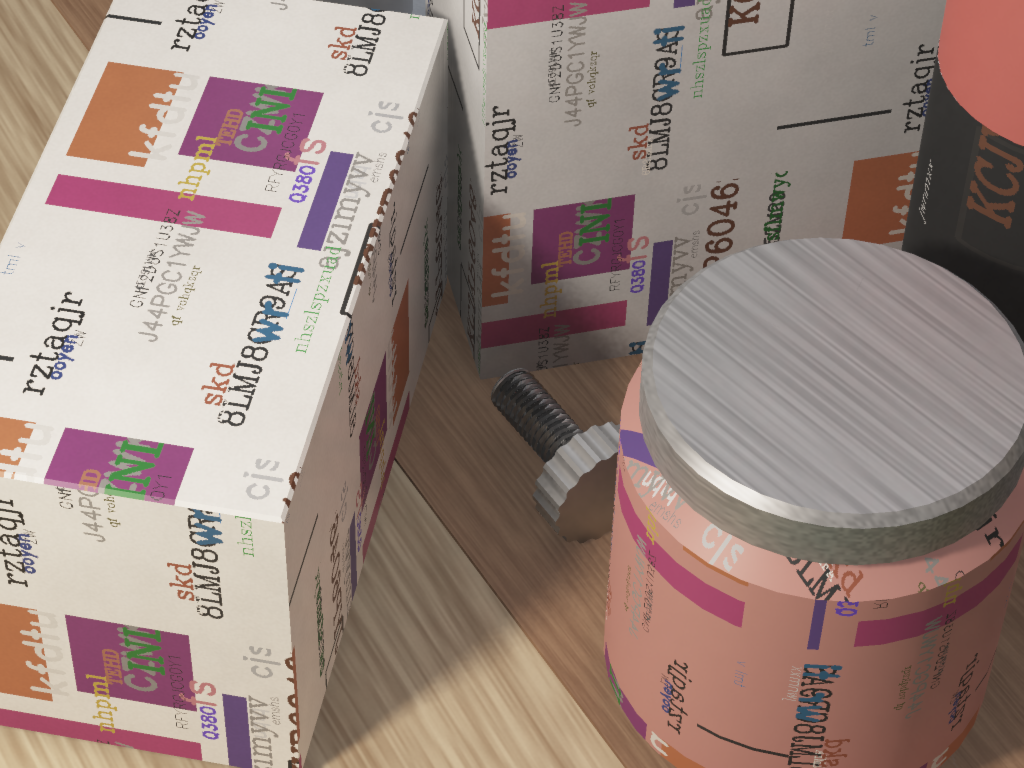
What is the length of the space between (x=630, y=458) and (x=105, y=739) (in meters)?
0.14

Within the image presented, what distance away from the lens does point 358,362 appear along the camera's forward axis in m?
0.57

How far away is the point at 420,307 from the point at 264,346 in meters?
0.10

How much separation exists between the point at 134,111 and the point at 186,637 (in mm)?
122

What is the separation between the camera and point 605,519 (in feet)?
2.05

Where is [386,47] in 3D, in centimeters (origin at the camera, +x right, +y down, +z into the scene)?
(-2.9, -7.7, 61.3)

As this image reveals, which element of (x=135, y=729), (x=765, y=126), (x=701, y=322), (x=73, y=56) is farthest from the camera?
(x=73, y=56)

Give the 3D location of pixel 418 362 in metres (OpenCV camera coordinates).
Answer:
(-0.023, -0.005, 0.658)

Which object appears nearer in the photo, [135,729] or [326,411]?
[326,411]

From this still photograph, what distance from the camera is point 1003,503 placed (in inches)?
20.77

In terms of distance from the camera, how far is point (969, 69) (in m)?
0.55

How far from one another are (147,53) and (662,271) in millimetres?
134

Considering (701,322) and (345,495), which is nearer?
(701,322)

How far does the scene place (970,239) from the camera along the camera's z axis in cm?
58.0

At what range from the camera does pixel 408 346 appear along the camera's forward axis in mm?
638

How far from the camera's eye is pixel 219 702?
0.57 m

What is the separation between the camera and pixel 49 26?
2.468 ft
